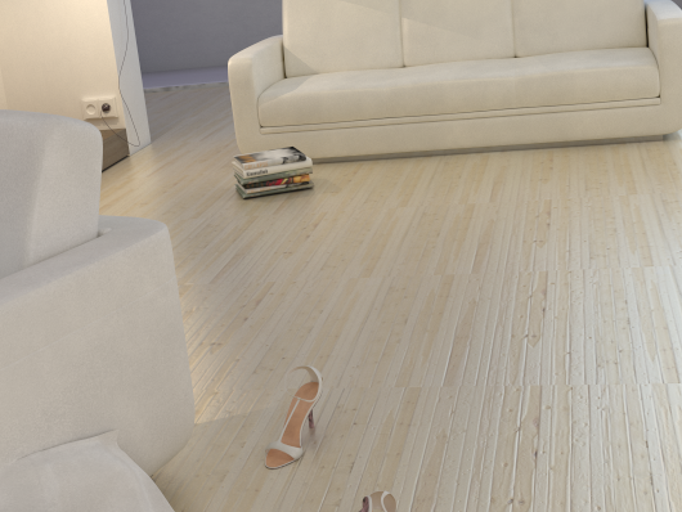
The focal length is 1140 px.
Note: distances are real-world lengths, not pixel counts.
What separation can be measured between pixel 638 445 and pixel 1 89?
4879 millimetres

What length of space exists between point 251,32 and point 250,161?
16.4ft

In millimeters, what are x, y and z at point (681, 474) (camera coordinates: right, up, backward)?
(683, -436, -2369)

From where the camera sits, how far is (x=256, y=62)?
5.63m

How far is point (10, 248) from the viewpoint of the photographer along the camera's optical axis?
2.26m

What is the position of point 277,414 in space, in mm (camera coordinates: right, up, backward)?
(-158, -390, -2834)

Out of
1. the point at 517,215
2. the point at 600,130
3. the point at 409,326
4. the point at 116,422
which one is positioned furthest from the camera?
the point at 600,130

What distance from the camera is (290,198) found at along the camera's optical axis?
5009 mm

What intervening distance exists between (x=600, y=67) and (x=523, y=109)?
395 millimetres

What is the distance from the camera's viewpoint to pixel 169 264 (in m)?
2.41

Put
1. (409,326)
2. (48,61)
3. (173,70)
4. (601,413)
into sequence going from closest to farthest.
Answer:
(601,413)
(409,326)
(48,61)
(173,70)

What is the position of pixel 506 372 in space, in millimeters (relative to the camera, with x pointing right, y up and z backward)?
(417, -293, -2944)

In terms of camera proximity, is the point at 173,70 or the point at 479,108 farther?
the point at 173,70

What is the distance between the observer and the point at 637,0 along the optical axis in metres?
5.69

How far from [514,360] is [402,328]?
1.37 ft

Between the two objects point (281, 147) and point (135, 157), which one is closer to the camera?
point (281, 147)

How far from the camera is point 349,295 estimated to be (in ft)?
12.0

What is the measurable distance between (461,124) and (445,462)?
10.3ft

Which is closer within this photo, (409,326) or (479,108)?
(409,326)

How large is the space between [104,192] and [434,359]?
2913 mm

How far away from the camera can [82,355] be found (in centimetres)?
218

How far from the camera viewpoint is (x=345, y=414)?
2.79m

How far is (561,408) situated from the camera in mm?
2713
